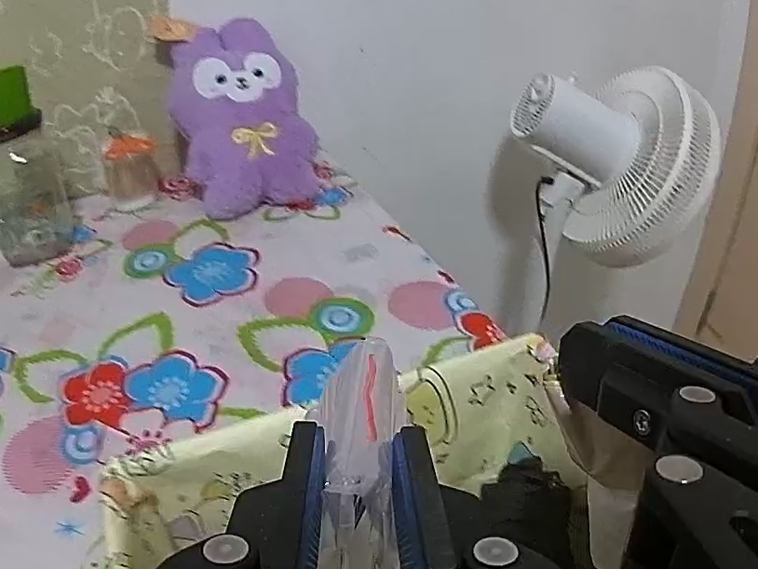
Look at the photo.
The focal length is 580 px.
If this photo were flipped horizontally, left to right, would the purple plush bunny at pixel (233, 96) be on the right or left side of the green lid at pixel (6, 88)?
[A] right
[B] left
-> [B]
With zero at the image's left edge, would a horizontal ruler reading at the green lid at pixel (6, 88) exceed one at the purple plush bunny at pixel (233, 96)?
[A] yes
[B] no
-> [B]
